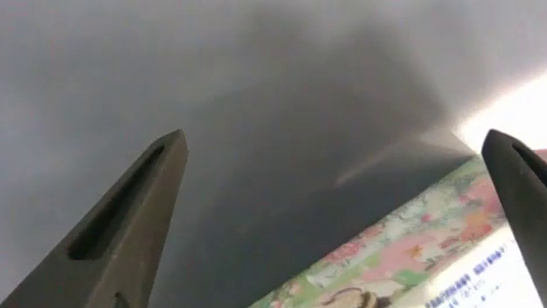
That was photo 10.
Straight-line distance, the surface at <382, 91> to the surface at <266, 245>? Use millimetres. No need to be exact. 83mm
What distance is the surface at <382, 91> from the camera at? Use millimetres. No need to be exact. 166mm
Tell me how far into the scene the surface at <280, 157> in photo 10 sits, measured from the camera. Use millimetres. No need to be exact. 158mm
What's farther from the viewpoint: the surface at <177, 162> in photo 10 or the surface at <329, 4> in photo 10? the surface at <329, 4> in photo 10
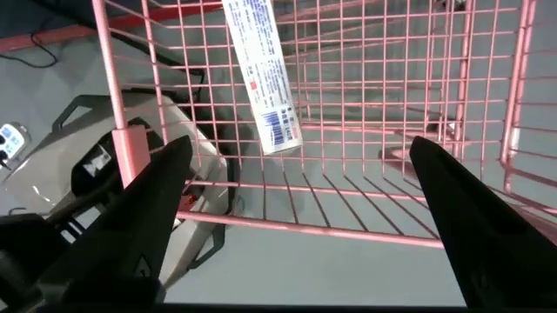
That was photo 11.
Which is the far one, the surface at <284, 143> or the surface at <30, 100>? the surface at <30, 100>
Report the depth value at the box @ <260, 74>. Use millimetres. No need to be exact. 260mm
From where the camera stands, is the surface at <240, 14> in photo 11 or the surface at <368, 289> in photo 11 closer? the surface at <240, 14> in photo 11
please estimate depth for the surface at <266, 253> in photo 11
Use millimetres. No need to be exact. 1073mm
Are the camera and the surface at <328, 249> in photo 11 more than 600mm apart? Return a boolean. true
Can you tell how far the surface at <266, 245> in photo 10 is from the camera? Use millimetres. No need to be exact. 157mm
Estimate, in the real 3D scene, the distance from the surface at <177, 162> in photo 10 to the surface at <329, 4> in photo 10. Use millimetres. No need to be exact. 92mm
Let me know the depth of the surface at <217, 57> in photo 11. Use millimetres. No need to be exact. 893mm
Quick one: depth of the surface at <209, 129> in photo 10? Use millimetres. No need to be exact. 150mm
